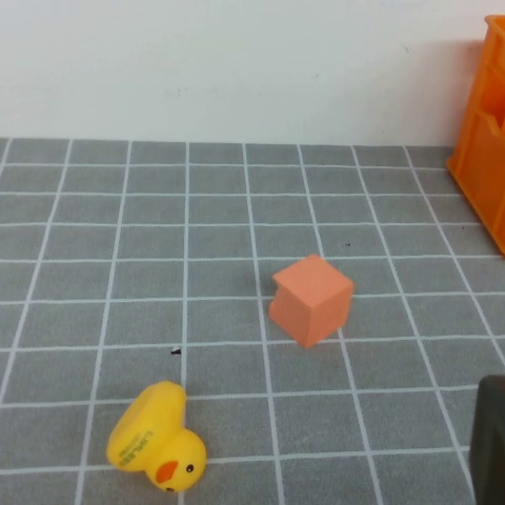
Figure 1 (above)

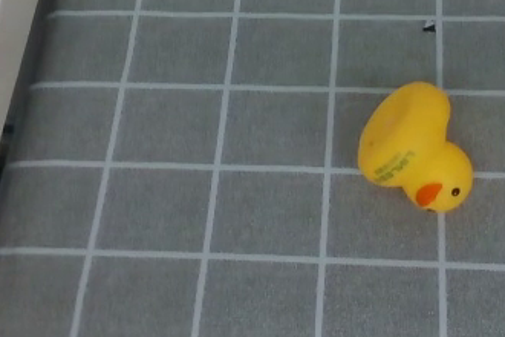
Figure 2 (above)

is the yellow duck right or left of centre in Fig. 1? left
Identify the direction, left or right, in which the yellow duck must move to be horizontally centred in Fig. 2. left
